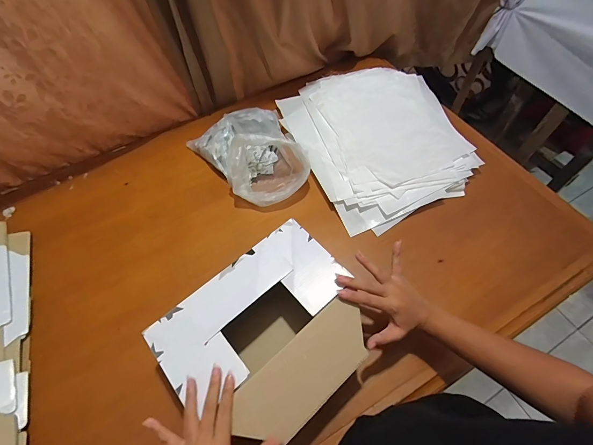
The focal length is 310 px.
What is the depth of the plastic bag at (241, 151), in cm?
68.3
